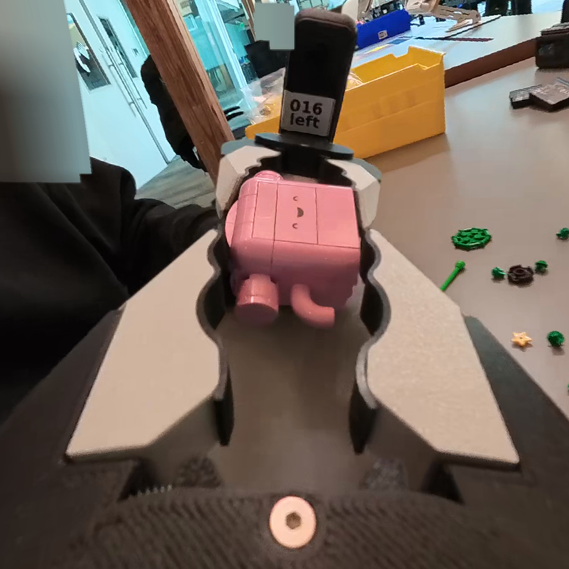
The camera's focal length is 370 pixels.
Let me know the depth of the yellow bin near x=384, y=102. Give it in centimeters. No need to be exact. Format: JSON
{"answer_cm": 49}
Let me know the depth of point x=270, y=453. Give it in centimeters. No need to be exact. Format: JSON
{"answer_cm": 22}
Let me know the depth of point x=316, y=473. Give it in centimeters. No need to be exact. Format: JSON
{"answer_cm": 20}
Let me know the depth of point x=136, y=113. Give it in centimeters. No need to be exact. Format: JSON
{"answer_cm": 471}
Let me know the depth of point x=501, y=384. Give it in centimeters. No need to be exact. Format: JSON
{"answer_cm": 7}
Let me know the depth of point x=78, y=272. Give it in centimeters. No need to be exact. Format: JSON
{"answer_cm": 30}
